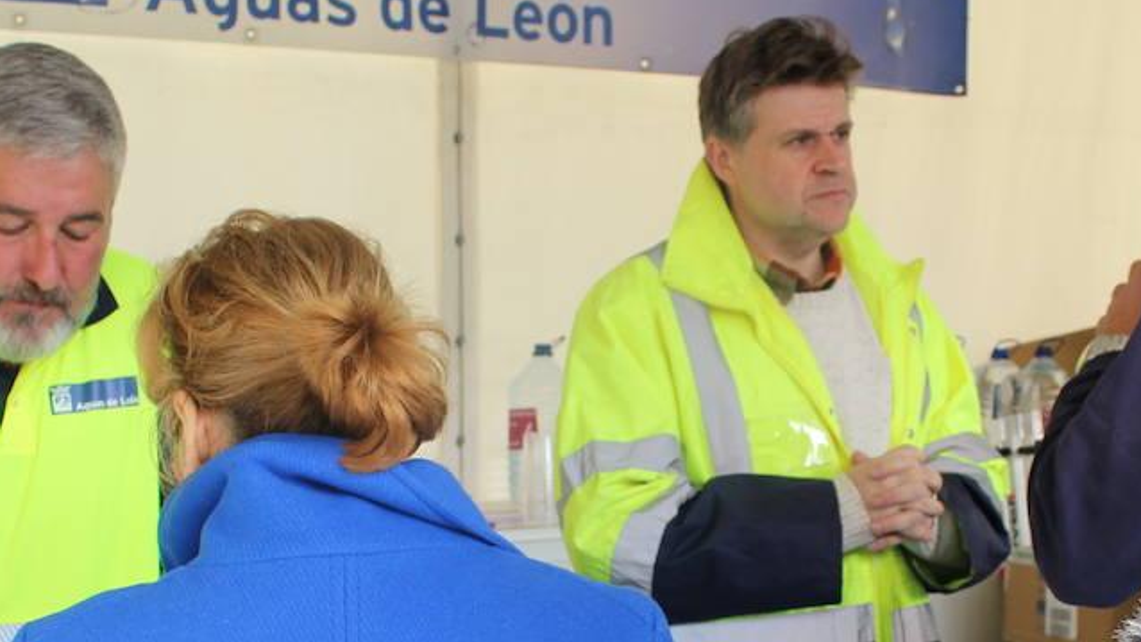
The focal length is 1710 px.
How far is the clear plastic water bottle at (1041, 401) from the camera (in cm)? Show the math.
Endpoints: (1058, 361), (1022, 444)
Physical span ≈ 26.4 cm
Span in the image = √((1058 - 1022)² + (444 - 361)²) = 90 px
Distance from the camera = focal length · physical span / span in the image = 1710 · 26.4 / 90 = 501.6 cm
